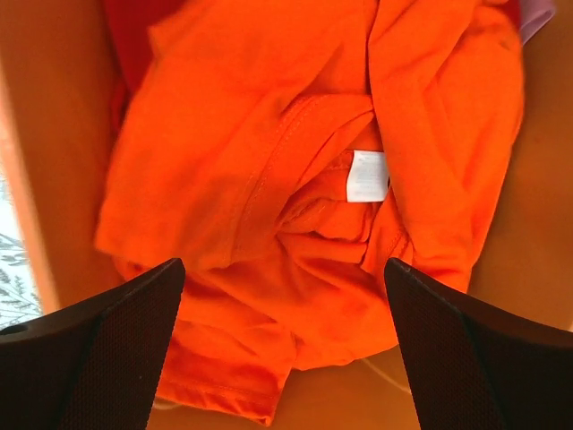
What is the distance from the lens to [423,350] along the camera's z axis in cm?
10.6

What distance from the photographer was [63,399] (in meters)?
0.07

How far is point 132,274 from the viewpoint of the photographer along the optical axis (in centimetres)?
20.0

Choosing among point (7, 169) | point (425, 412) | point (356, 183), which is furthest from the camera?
point (356, 183)

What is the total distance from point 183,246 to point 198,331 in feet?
0.27

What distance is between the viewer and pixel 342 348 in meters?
0.23

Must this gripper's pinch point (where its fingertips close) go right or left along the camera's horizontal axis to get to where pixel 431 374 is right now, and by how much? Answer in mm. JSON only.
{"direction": "right", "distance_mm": 43}

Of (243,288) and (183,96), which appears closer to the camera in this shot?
(183,96)

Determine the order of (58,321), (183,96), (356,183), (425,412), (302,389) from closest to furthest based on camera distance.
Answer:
(58,321)
(425,412)
(183,96)
(356,183)
(302,389)

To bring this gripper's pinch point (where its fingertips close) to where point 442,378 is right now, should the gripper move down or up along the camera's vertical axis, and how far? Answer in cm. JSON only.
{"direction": "down", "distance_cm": 2.3}

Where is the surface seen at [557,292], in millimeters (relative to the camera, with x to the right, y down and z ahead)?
(152, 41, 195)

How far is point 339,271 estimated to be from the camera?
220 millimetres

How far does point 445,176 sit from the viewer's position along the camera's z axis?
18.4 centimetres

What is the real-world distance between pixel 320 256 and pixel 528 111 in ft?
0.52

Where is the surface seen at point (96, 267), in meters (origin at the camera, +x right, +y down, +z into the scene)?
(-0.101, 0.026, 0.184)

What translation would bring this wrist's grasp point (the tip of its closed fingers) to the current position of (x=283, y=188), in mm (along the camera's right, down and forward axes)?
(0, -34, 27)

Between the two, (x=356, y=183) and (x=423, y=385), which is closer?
(x=423, y=385)

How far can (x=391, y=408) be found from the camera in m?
0.28

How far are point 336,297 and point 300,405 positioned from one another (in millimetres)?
115

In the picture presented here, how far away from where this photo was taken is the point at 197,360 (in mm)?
251

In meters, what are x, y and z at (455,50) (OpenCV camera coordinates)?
(0.085, -0.085, 0.176)

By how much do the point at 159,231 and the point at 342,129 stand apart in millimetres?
105

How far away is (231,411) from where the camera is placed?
0.823ft

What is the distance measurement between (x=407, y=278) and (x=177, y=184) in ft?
0.37

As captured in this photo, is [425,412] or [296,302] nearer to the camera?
[425,412]

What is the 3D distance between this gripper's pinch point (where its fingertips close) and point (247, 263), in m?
0.06
